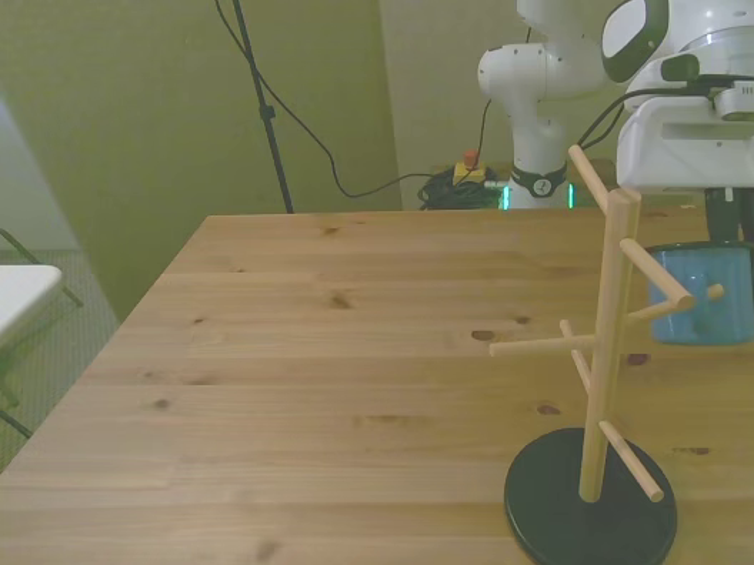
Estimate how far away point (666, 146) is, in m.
0.465
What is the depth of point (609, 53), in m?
0.578
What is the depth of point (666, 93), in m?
0.463
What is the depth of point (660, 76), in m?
0.459
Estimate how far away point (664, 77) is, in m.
0.459
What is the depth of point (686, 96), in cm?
46.1
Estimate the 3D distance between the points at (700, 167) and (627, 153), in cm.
6.1
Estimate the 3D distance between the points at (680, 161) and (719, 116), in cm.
5.5
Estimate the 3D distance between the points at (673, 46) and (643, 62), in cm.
3.5
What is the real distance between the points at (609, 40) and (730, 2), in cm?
13.4
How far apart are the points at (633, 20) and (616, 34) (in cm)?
3.0
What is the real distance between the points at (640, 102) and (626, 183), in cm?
6.8
